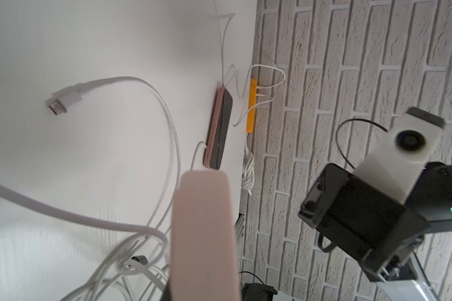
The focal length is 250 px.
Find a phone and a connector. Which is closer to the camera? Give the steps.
Phone: at (222, 101), depth ≈ 47.6 cm
Connector: at (69, 98), depth ≈ 19.5 cm
Comparison: 19.5 < 47.6
Closer to the camera: connector
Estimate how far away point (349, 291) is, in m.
0.78
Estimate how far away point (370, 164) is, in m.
0.26
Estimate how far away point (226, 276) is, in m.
0.06
